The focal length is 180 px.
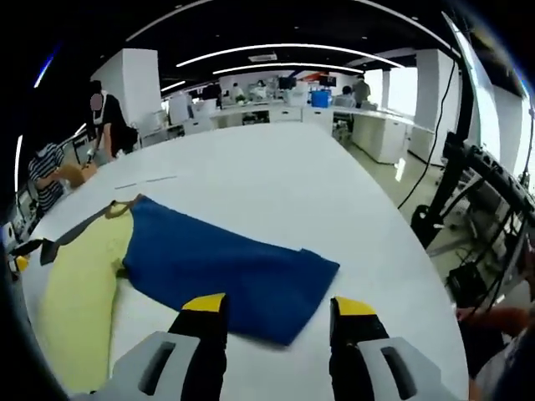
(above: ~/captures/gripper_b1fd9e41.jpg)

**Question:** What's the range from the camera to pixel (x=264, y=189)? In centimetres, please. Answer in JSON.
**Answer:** {"estimate_cm": 30.2}

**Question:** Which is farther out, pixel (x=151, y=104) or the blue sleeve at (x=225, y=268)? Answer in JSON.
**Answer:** {"estimate": "pixel (x=151, y=104)"}

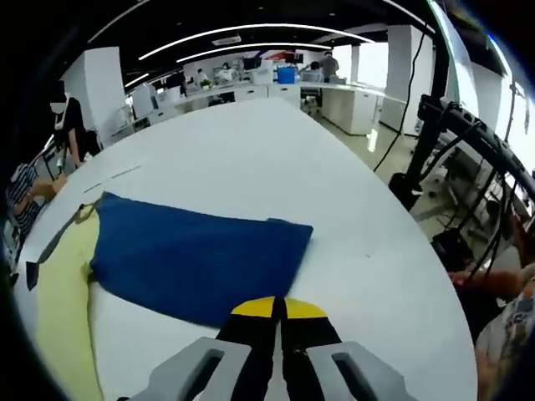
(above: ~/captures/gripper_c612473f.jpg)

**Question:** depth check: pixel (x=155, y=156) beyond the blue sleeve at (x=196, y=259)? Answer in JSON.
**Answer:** {"estimate": true}

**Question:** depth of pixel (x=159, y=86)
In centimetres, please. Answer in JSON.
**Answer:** {"estimate_cm": 281.2}

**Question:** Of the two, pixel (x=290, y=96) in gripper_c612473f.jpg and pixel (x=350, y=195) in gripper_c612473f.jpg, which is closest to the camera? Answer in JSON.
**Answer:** {"estimate": "pixel (x=350, y=195) in gripper_c612473f.jpg"}

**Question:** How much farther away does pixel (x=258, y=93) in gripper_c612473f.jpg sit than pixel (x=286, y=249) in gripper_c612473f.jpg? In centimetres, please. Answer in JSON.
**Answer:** {"estimate_cm": 159.1}

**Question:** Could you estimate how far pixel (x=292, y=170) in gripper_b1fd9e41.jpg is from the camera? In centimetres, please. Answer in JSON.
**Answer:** {"estimate_cm": 36.2}

